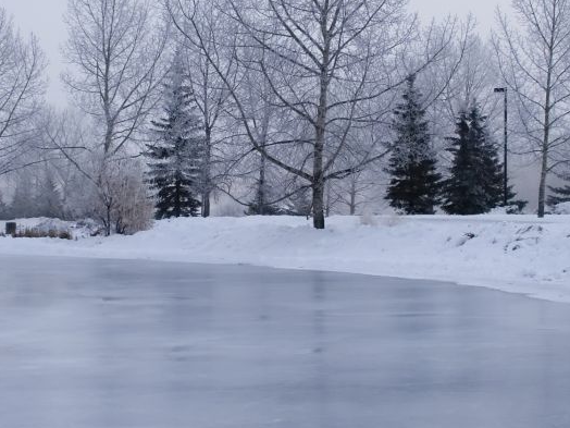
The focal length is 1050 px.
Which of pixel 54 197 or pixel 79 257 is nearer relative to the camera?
pixel 79 257

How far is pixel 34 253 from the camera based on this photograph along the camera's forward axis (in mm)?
36822

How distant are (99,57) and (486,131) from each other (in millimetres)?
19215

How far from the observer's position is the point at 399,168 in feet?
156

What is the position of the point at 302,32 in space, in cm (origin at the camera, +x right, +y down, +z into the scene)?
(56, -570, 3272)

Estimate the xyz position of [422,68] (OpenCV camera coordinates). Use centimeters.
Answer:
(424, -450, 3223)

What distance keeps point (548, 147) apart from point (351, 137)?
47.5 feet

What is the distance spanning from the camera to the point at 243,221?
118 ft

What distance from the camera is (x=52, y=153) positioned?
59.4 meters

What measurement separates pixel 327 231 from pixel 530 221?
6324mm

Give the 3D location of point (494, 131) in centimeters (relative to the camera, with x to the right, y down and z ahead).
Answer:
(1149, -455, 5742)

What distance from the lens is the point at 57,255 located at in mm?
35175

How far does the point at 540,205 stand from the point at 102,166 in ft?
57.3

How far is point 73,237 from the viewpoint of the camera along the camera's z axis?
4238 centimetres

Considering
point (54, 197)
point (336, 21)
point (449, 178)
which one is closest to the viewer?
point (336, 21)

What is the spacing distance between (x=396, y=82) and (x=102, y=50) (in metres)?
21.1

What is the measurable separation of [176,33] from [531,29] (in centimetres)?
1515

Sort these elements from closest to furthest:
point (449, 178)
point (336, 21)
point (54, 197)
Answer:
1. point (336, 21)
2. point (449, 178)
3. point (54, 197)

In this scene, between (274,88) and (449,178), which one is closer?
(274,88)

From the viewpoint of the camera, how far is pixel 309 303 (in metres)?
17.1

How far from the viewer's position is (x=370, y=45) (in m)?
32.4

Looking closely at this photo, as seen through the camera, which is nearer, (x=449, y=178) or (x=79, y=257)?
(x=79, y=257)

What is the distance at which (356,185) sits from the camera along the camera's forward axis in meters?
58.1
